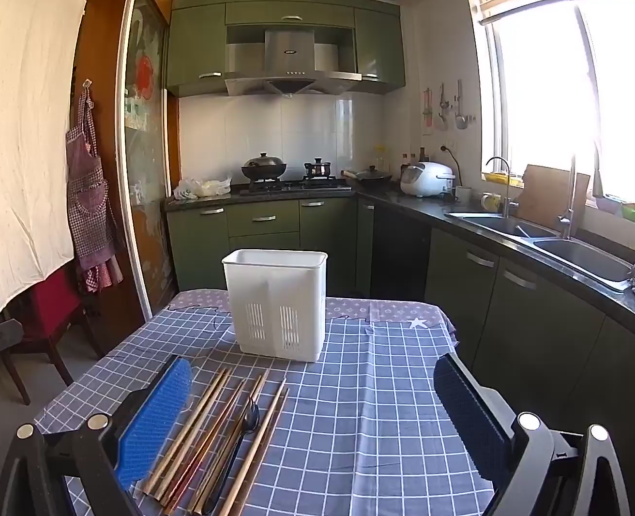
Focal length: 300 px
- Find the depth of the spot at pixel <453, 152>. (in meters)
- Somewhere near 1.678 meters.
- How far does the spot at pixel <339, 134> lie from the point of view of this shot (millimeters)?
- About 2323 millimeters from the camera.
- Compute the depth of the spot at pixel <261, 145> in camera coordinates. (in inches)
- 87.1 inches or so.
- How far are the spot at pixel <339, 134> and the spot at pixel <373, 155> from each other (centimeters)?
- About 34.2 centimeters apart.
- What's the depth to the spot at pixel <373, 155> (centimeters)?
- 242.6 centimeters or so.
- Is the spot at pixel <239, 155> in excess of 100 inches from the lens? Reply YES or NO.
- NO
